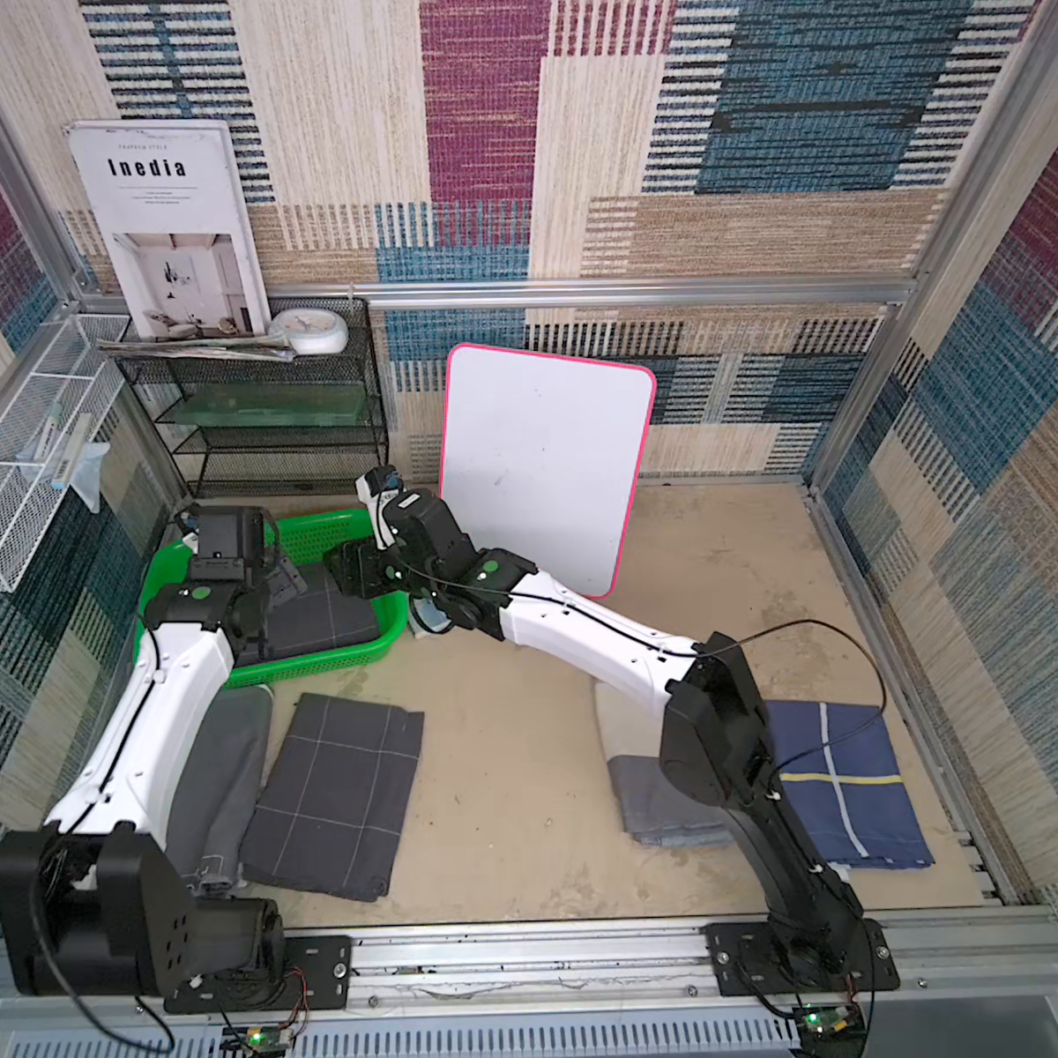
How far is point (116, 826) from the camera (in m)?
0.42
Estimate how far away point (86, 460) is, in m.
0.80
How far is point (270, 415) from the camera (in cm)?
95.7
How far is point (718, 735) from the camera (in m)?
0.55
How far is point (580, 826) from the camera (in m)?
0.85
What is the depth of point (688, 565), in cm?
112.6
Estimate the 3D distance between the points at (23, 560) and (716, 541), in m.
1.00
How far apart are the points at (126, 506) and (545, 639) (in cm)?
81.5
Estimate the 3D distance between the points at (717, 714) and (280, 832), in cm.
56.1
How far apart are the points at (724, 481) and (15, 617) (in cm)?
115.0
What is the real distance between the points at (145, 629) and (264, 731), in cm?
40.6
